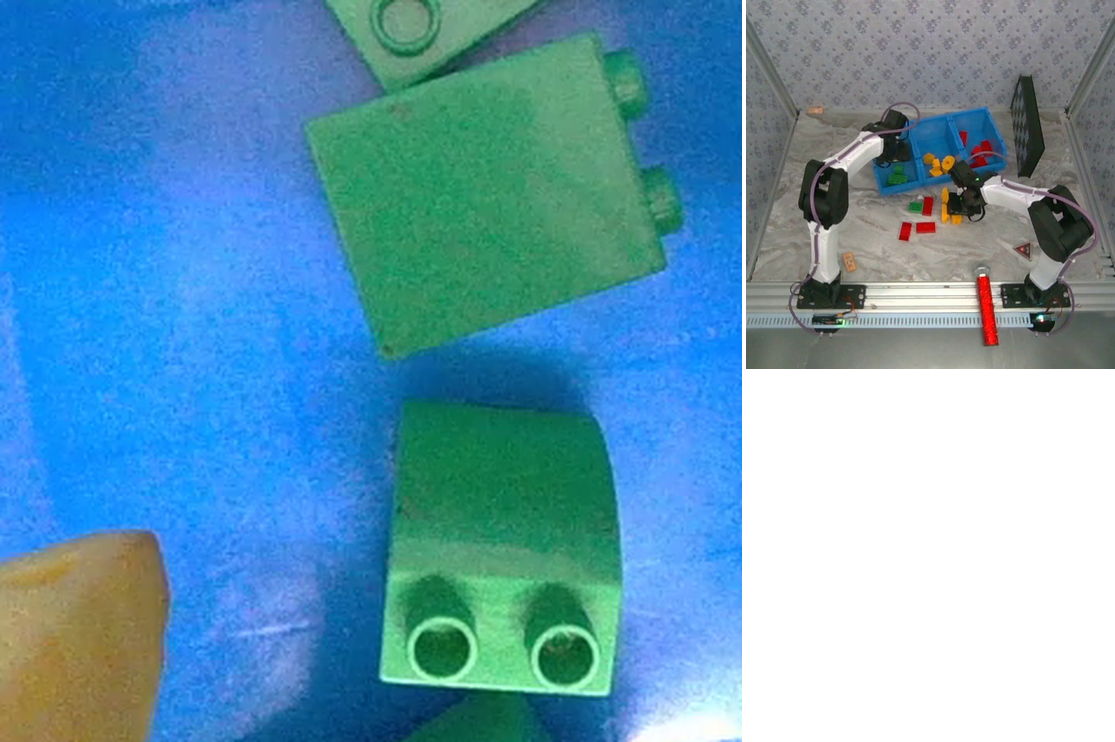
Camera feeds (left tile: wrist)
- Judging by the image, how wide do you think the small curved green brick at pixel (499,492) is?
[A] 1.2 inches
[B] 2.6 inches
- [A] 1.2 inches
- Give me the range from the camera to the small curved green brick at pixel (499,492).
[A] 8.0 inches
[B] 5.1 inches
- [B] 5.1 inches
